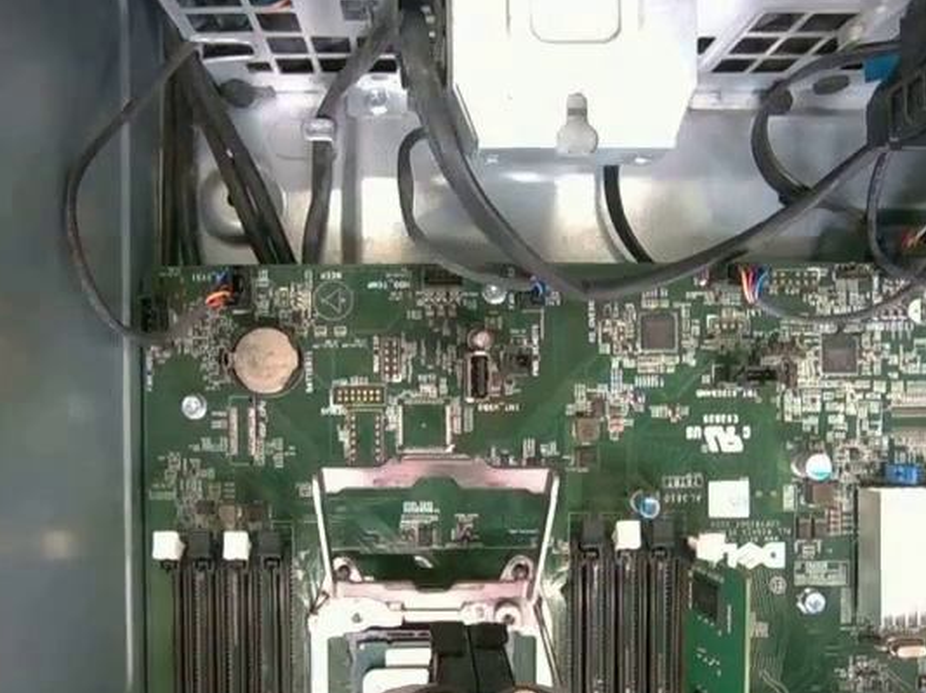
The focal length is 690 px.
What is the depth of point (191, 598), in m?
0.213
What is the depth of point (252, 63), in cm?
21.3
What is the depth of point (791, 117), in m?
0.231
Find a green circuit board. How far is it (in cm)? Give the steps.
Location: (697, 405)
Endpoints: (147, 512), (856, 509)
Size in pixels = √((856 − 147)² + (512 − 509)²) = 709 px
Physical size ≈ 22.5 cm
Depth = focal length × physical size ÷ size in pixels = 690 × 22.5 ÷ 709 = 21.9 cm
